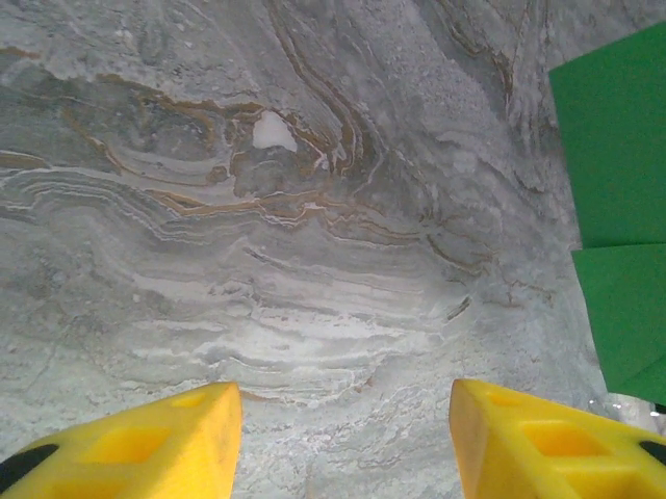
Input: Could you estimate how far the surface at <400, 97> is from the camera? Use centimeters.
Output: 22.9 centimeters
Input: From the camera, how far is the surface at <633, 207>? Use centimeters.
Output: 20.3 centimeters
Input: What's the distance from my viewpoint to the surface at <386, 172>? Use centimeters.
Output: 22.0 centimeters
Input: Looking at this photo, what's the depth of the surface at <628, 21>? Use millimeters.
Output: 435 millimeters
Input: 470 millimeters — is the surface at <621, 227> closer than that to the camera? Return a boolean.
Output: true
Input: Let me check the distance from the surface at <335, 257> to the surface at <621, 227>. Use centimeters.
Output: 15.0 centimeters
